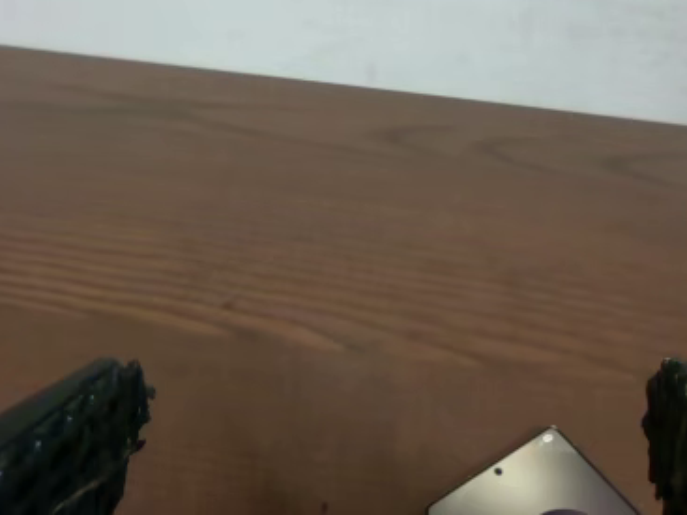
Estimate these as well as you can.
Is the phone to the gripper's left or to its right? right
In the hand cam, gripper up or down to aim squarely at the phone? down
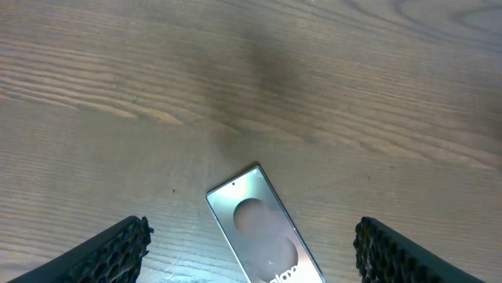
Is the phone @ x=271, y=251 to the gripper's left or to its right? right
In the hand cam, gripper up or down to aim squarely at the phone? down
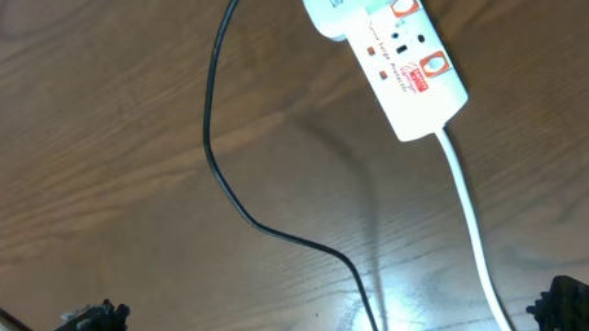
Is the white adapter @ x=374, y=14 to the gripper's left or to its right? right
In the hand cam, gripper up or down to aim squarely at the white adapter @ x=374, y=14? up
